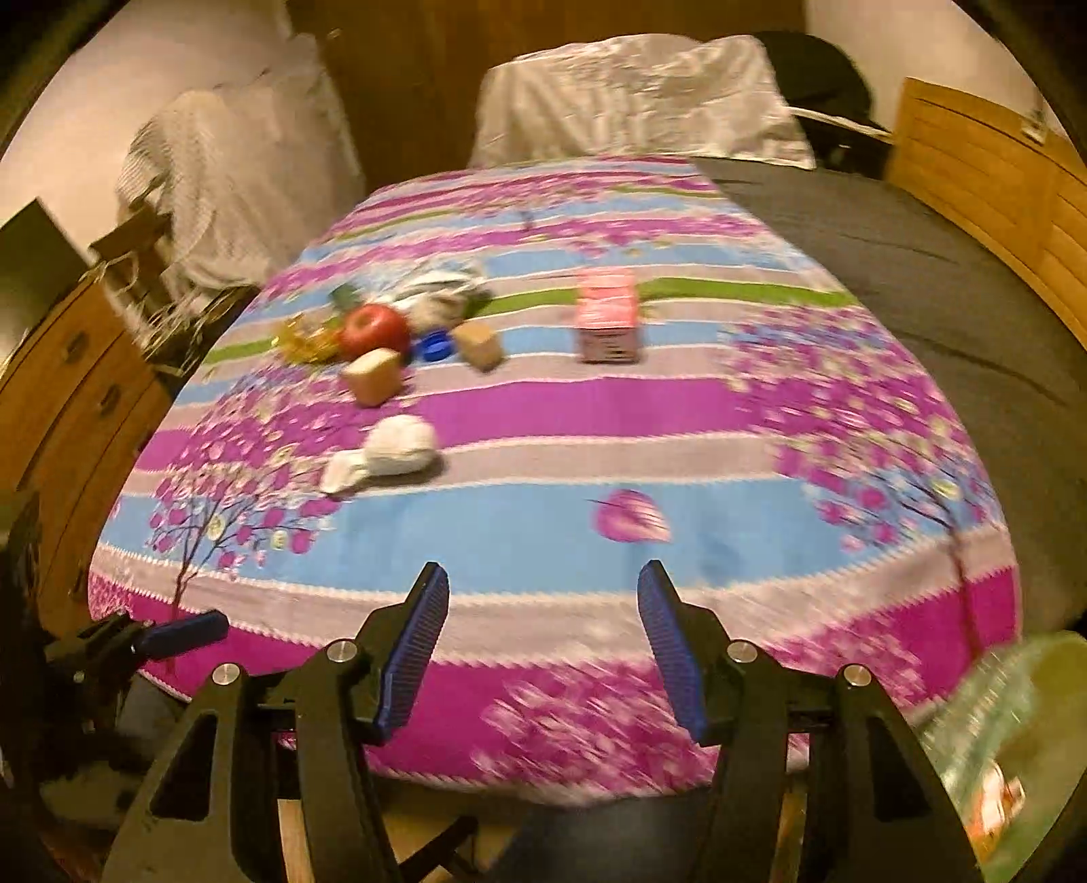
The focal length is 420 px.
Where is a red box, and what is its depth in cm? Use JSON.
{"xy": [605, 320], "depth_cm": 35.8}
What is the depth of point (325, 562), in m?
0.26
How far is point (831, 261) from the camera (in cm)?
49.1
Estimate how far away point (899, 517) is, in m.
0.23
